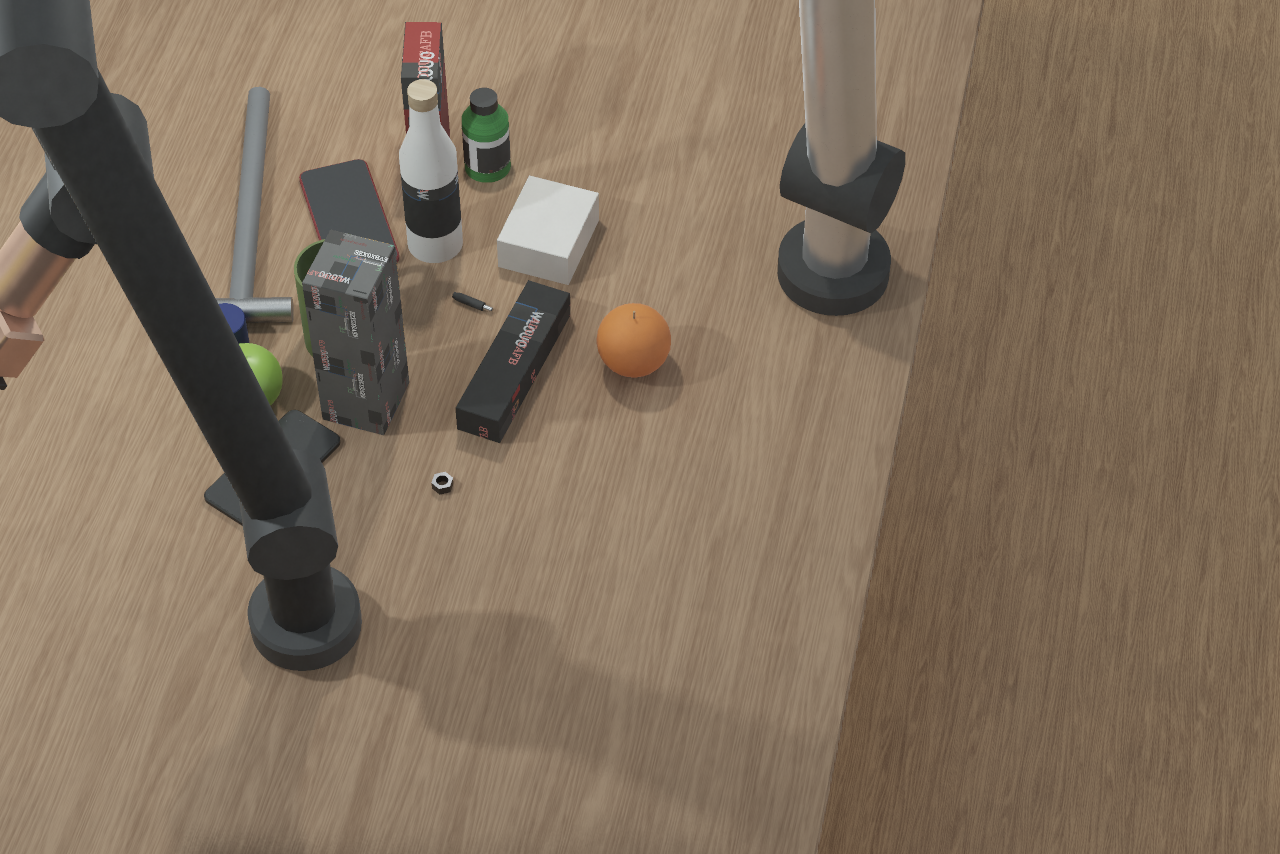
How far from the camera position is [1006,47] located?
395.8 centimetres

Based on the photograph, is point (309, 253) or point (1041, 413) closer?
point (309, 253)

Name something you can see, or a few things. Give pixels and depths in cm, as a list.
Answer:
- box (357, 331): 249.5 cm
- phone (346, 201): 280.7 cm

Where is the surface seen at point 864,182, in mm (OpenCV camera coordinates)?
(226, -246, 2577)

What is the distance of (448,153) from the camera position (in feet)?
8.714

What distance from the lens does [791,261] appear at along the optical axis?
272.1cm

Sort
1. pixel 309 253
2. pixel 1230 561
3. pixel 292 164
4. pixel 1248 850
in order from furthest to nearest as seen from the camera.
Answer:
pixel 1230 561 > pixel 1248 850 > pixel 292 164 > pixel 309 253

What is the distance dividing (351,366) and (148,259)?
22.30 inches

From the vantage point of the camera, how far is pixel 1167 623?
330.8 cm

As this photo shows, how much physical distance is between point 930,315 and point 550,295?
1.065 m

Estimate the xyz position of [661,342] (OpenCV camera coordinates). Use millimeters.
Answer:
(22, -87, 2627)

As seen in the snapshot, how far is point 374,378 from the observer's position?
100.26 inches

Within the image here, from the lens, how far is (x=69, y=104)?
5.996 ft

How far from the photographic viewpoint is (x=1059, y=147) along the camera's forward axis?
12.557 ft

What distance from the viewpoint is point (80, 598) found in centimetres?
249.5

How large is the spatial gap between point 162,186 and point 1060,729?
50.86 inches

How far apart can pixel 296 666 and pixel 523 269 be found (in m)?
0.544

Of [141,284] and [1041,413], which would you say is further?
[1041,413]
